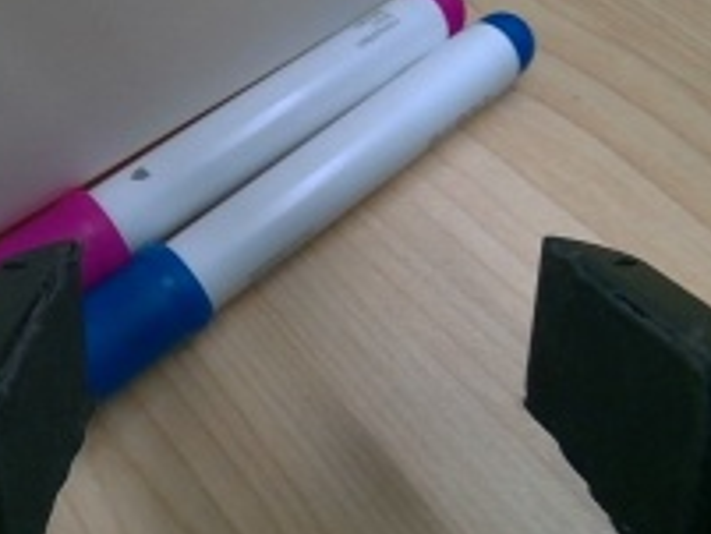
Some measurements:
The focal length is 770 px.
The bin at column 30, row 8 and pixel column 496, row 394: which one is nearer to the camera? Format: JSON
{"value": "bin at column 30, row 8"}

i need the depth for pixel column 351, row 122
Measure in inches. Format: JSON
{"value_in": 5.6}

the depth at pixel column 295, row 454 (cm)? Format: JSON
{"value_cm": 13.1}

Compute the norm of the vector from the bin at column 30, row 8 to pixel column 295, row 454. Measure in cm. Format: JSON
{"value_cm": 8.2}

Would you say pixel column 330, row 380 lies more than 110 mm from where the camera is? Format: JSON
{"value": true}

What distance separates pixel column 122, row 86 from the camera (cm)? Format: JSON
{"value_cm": 11.4}

